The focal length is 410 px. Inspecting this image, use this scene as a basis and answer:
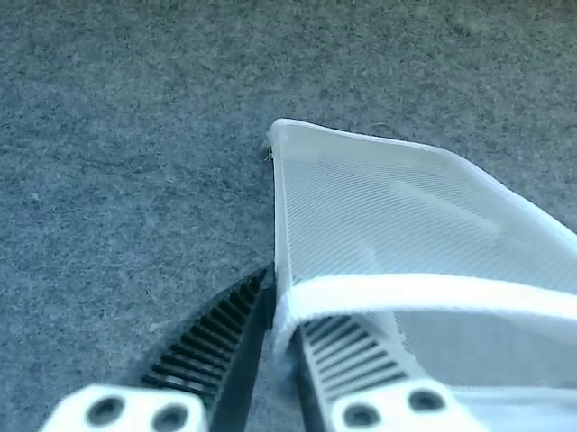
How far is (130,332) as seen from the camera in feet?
0.840

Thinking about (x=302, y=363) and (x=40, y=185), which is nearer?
(x=302, y=363)

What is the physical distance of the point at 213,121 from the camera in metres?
0.303

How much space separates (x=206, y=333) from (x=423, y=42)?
12.52 inches

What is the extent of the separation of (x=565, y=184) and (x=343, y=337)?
0.281 meters

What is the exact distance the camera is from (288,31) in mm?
331

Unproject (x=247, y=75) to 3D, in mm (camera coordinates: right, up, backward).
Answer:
(-32, 109, -317)

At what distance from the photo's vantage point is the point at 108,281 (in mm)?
265

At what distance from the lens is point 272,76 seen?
31.7 centimetres

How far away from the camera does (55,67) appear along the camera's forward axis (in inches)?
12.23

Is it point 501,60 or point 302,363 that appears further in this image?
point 501,60

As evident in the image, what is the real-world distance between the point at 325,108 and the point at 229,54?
0.287 ft

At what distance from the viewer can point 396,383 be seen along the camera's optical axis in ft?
0.269

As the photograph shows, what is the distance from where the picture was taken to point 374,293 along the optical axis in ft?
0.344

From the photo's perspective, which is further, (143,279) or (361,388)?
(143,279)

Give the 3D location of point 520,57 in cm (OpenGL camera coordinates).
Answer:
(19.0, 13.0, -33.4)

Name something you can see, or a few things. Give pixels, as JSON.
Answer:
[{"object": "pouch", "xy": [388, 226]}]

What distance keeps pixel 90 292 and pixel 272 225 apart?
12.5cm
